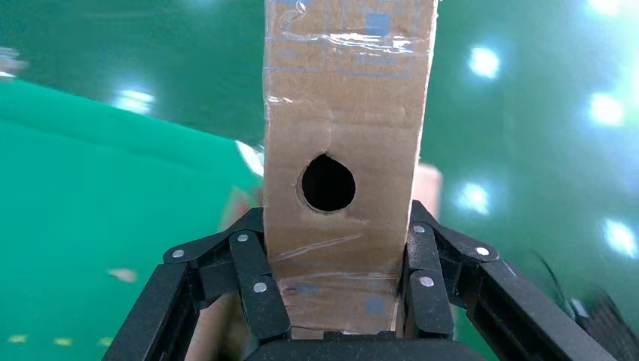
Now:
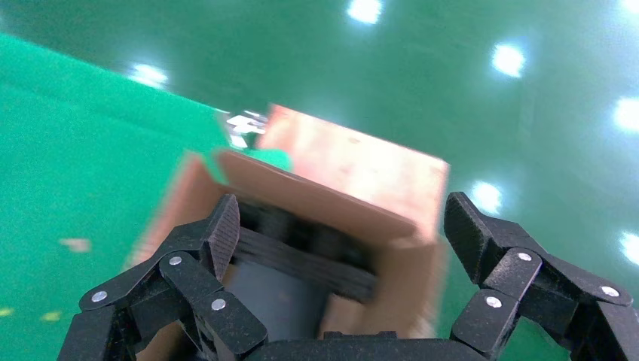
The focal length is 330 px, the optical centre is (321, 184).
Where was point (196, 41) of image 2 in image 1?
[203, 66]
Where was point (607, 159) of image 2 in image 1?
[578, 154]
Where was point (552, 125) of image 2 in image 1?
[530, 128]
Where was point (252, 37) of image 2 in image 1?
[256, 59]
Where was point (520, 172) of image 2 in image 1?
[505, 171]
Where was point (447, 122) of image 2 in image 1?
[439, 130]
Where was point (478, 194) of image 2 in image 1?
[470, 193]
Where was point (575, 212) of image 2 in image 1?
[554, 204]
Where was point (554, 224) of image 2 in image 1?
[537, 216]
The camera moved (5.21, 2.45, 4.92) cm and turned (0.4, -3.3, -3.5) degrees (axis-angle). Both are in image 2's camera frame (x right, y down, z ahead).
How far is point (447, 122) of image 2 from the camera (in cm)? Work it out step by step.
Match in image 1: (439, 130)
Lens distortion: small
Corrected for the turn = (439, 130) rotated by (-0.4, 3.3, 3.5) degrees = (464, 139)
Shift in x = 464 − 447 = 17 px
Pixels from centre = 464 − 321 = 143 px
Depth = (focal length × move right − pixels from centre × move ahead) / shift = (330 × 5.21 − 143 × 4.92) / 17 = (1719.3 − 703.56) / 17 = 1015.74 / 17 = 59.7 cm
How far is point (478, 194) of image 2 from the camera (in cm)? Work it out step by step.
Match in image 1: (470, 193)
Lens distortion: small
Corrected for the turn = (470, 193) rotated by (-0.4, 3.3, 3.5) degrees = (493, 206)
Shift in x = 493 − 478 = 15 px
Pixels from centre = 493 − 321 = 172 px
Depth = (focal length × move right − pixels from centre × move ahead) / shift = (330 × 5.21 − 172 × 4.92) / 15 = (1719.3 − 846.24) / 15 = 873.06 / 15 = 58.2 cm
